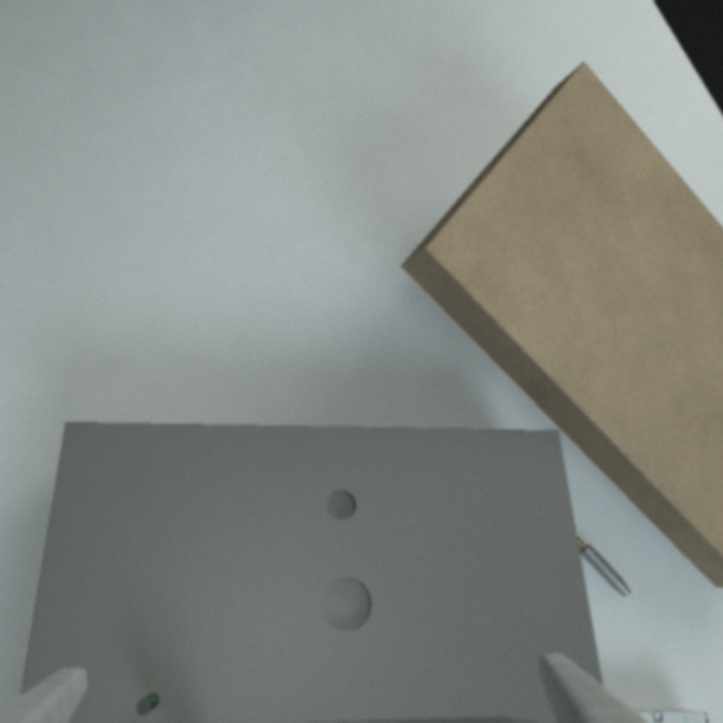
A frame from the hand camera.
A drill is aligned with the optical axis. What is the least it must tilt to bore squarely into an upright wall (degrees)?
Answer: 64
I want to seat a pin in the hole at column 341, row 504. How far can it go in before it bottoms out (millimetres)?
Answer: 4
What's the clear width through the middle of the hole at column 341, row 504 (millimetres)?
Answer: 12
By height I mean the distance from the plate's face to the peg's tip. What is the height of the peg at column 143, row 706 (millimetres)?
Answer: 20
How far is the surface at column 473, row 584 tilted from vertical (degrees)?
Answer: 90
